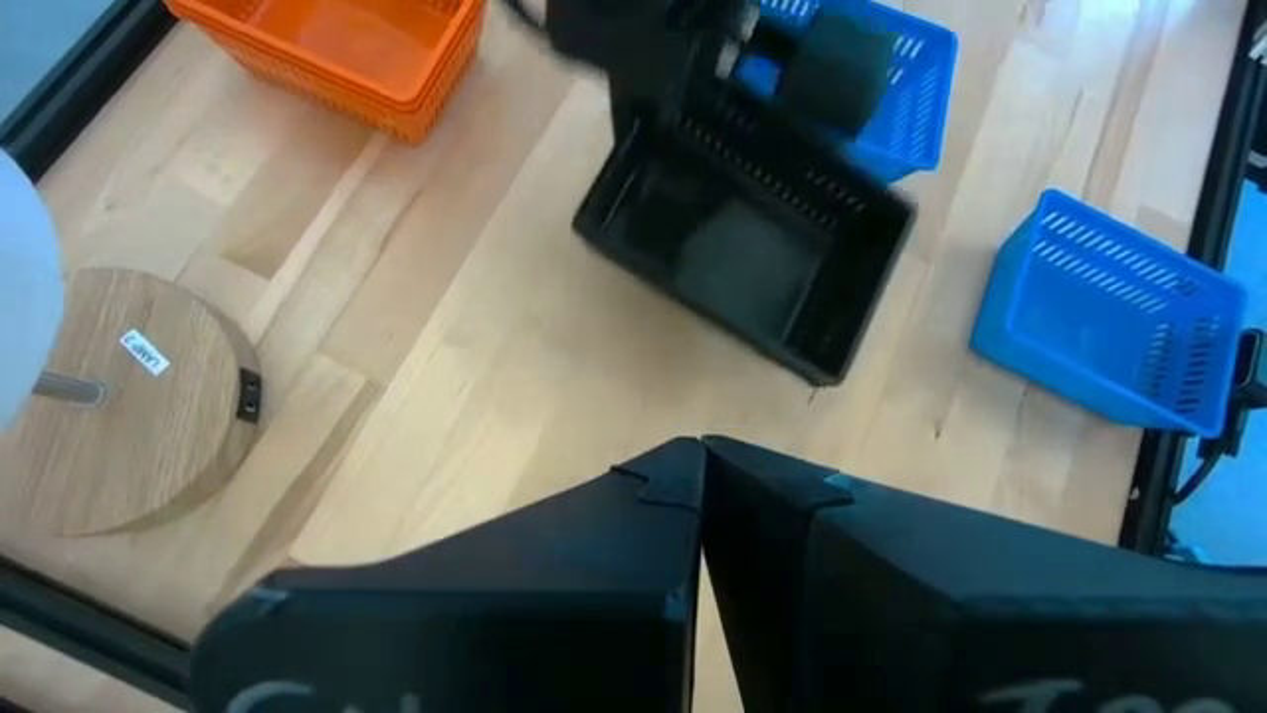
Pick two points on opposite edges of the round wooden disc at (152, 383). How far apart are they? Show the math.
Physical size ≈ 13.0 cm
Endpoints: (89, 536), (191, 291)
Size in the image = √((191 − 89)² + (536 − 291)²) = 265 px
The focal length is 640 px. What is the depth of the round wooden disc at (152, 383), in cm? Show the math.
Distance = focal length × physical size ÷ size in the image = 640 × 13.0 ÷ 265 = 31.4 cm
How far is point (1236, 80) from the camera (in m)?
0.57
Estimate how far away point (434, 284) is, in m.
0.40
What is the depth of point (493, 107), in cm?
43.9
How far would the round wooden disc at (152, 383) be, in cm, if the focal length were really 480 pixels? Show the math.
Distance = focal length × physical size ÷ size in the image = 480 × 13.0 ÷ 265 = 23.5 cm
